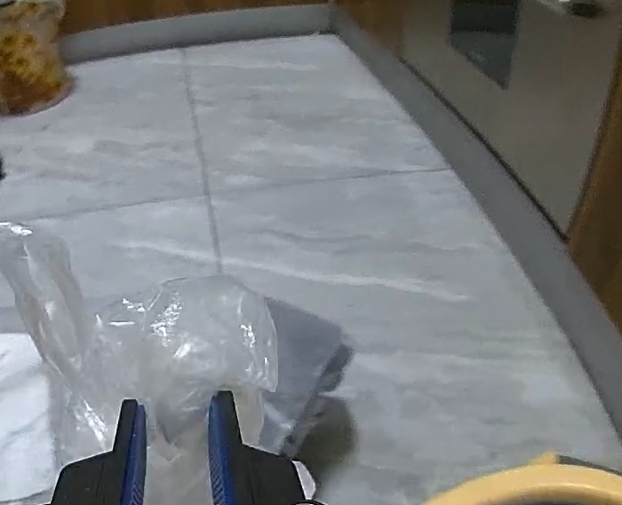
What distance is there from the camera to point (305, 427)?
0.446m

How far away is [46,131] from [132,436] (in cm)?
115.5

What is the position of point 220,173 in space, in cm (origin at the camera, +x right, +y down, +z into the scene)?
(-15.5, -13.8, 94.0)

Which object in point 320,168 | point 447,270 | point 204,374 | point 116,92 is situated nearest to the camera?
point 204,374

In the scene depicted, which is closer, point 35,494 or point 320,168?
point 35,494

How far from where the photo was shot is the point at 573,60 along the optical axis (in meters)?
0.573

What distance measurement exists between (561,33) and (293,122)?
2.024 feet

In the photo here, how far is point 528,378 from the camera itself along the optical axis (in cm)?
63.3

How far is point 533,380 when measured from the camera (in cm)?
63.2

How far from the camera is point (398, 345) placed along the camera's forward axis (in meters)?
0.666

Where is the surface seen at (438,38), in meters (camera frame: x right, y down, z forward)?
(0.241, -0.374, 0.907)

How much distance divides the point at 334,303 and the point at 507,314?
0.790ft

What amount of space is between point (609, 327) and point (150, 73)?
3.852 ft

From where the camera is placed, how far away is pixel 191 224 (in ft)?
2.729

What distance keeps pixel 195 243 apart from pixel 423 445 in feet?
1.444

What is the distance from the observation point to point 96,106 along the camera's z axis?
3.801 ft

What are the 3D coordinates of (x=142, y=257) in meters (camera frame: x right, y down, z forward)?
(-0.244, 0.007, 0.771)

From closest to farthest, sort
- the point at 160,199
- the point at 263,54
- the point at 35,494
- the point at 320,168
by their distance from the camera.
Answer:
the point at 35,494 < the point at 160,199 < the point at 320,168 < the point at 263,54

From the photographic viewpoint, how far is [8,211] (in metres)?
0.852

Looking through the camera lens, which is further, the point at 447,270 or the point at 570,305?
the point at 447,270

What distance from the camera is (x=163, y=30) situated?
137.8 centimetres

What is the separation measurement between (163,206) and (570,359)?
658mm

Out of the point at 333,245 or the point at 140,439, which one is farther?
the point at 333,245
